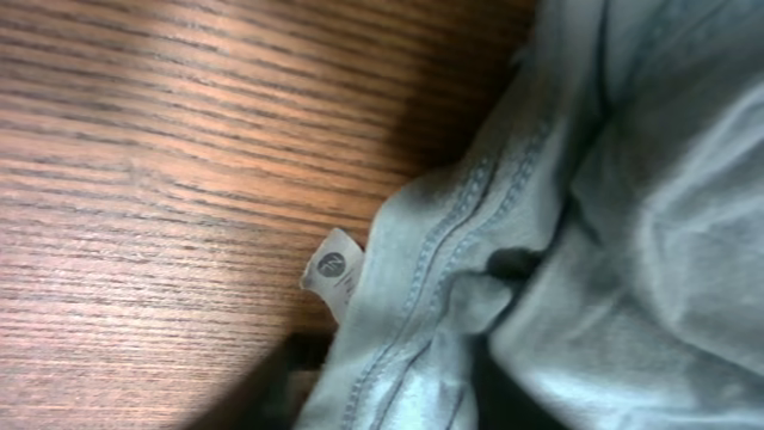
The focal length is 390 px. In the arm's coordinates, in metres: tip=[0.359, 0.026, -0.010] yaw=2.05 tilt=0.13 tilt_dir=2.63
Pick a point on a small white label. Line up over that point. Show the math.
Small white label: at (332, 270)
Going straight down, the gripper lands at: (378, 353)
Error right in the picture ≈ -0.010 m
Error up in the picture ≈ 0.021 m
Picture right, in the arm's axes = (cos(yaw), sin(yaw)) = (cos(2.05), sin(2.05)) = (-0.461, 0.887)
Picture up, in the arm's axes = (-sin(yaw), cos(yaw)) = (-0.887, -0.461)
Move = error right × picture right + error up × picture up = -0.010 × (-0.461, 0.887) + 0.021 × (-0.887, -0.461) = (-0.014, -0.019) m
Goal = tip + move = (0.359, 0.026) + (-0.014, -0.019) = (0.345, 0.007) m
Length of the move = √((-0.014)² + (-0.019)²) = 0.024 m
Lined up to begin with (within 0.02 m)? 0.024 ≥ 0.02, so no
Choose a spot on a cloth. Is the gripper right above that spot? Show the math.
Cloth: at (566, 250)
Going straight down, the gripper lands at: (378, 353)
Error right in the picture ≈ 0.043 m
Error up in the picture ≈ 0.026 m
Picture right, in the arm's axes = (cos(yaw), sin(yaw)) = (cos(2.05), sin(2.05)) = (-0.461, 0.887)
Picture up, in the arm's axes = (-sin(yaw), cos(yaw)) = (-0.887, -0.461)
Move = error right × picture right + error up × picture up = 0.043 × (-0.461, 0.887) + 0.026 × (-0.887, -0.461) = (-0.043, 0.026) m
Goal = tip + move = (0.359, 0.026) + (-0.043, 0.026) = (0.316, 0.052) m
Length of the move = √((-0.043)² + 0.026²) = 0.050 m
Lined up (within 0.02 m)? 0.050 ≥ 0.02, so no
